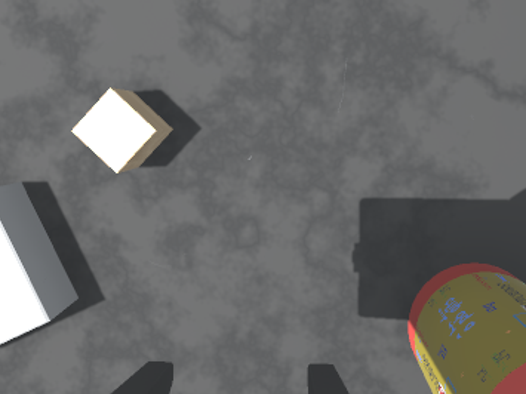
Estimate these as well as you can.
**The gripper tips — how far from the block located at (122, 129)?**
Distance is 0.125 meters.

**Give the along-axis distance from the fingertip plane to the spot at (236, 308).**
Close to 0.123 meters.

**Is the spot at (61, 116) found on the right side of the jaws from the camera's view?**
no

**I need to line up with the spot at (236, 308). How far sideways?**
0.012 meters left, more or less.

